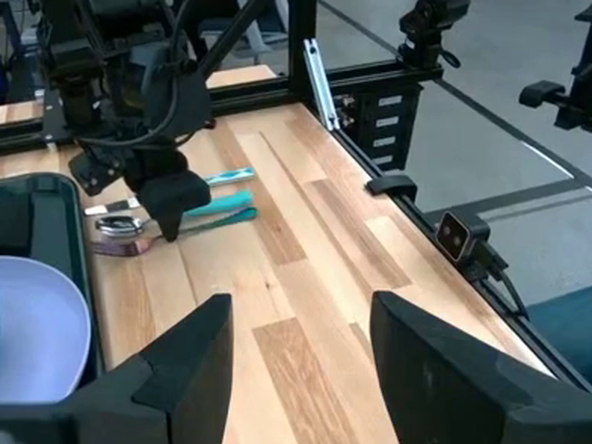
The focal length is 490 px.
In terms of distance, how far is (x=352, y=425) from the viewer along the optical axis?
1.300 feet

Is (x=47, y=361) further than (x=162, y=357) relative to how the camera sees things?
Yes

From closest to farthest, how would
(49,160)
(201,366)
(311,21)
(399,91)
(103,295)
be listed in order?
(201,366) → (103,295) → (49,160) → (311,21) → (399,91)

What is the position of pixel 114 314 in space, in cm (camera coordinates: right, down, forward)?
(-18.3, 9.3, 47.9)

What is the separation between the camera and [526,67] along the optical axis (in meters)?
3.172

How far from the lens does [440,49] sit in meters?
0.899

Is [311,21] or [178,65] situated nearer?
[178,65]

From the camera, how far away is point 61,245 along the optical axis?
0.548m

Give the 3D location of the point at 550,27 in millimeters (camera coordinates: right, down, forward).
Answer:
(1877, -1436, 3760)

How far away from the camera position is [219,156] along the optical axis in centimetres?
71.5

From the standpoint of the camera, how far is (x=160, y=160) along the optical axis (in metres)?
0.488

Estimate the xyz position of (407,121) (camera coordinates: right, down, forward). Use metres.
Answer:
(0.209, -0.191, 0.952)

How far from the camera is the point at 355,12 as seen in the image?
386.1 centimetres

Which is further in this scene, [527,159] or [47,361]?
[527,159]

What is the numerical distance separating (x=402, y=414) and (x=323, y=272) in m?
0.442

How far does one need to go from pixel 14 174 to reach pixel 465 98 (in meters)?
2.532

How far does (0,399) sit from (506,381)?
43.9 cm

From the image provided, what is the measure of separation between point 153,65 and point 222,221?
23.2 centimetres

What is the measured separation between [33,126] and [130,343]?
1.572 feet

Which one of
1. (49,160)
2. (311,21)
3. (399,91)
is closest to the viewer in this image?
(49,160)

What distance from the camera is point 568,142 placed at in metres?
2.452

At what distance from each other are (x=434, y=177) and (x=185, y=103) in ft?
6.372

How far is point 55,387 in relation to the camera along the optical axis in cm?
39.2
